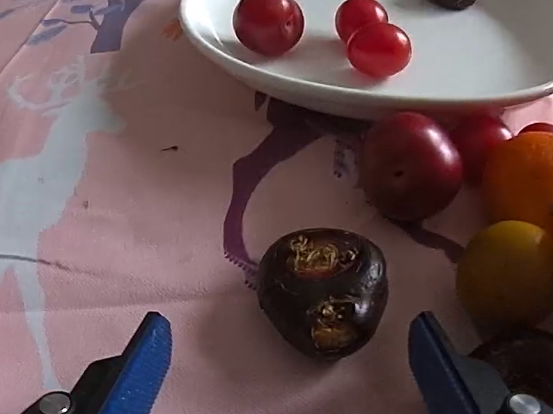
1. If both were the same real size, which would look bigger in the photo: the dark fruit near <323, 280> or the red tomato near <269, 22>?
the dark fruit
2. Does `assert z(the dark fruit near <323, 280>) <= z(the red tomato near <269, 22>)` pass, with z the distance along the camera's optical axis?
yes
